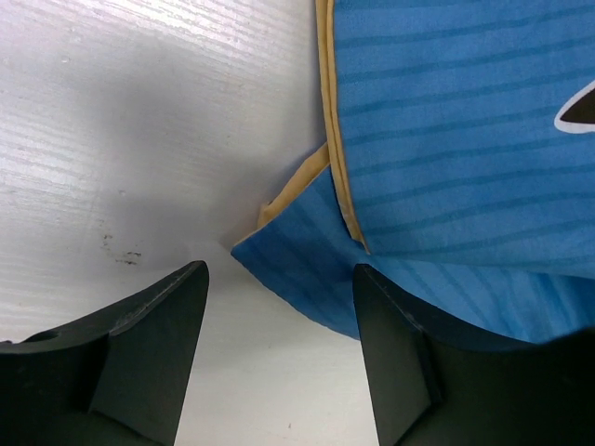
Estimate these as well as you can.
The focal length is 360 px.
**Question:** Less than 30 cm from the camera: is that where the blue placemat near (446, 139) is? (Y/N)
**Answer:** Y

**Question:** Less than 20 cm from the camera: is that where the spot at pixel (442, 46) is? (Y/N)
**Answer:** Y

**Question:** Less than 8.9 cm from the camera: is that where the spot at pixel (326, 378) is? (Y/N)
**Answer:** N

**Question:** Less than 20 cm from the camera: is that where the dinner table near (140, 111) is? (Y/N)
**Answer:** Y

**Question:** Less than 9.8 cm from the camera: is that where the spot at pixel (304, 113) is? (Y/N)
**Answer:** N

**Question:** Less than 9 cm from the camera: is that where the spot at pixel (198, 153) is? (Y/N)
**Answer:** N

